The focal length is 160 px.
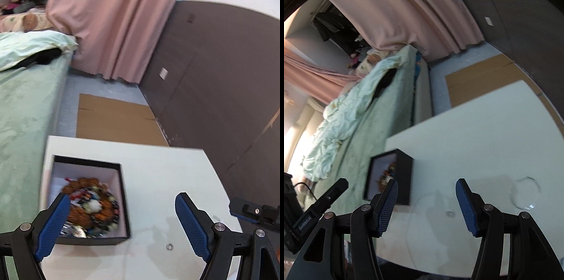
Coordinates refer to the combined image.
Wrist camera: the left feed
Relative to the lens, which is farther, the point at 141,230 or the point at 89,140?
the point at 89,140

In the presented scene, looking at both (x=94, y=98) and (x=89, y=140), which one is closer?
(x=89, y=140)

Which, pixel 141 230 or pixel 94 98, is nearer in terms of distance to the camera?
pixel 141 230

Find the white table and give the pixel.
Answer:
[159, 168]

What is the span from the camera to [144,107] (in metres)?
1.499

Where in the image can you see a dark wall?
(236, 89)

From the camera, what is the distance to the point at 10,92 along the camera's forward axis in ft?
1.089

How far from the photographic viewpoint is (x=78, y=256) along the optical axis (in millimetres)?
159

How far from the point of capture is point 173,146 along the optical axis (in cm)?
115.7

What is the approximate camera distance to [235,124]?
714 millimetres

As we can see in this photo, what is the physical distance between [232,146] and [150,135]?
0.632m

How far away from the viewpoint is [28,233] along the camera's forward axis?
5.5 cm

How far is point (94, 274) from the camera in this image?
0.488 feet

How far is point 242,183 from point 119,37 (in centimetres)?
148.3

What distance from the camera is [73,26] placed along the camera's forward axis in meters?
1.054

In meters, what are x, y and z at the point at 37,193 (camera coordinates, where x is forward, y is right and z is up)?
(0.205, -0.163, -0.086)

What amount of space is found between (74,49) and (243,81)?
1.240 meters

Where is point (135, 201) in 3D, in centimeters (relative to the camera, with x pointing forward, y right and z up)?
(26.7, -0.6, -10.9)

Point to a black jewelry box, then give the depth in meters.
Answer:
[124,204], 0.193 meters

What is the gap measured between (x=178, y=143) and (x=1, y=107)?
104.5 centimetres

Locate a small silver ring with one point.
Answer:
(170,247)
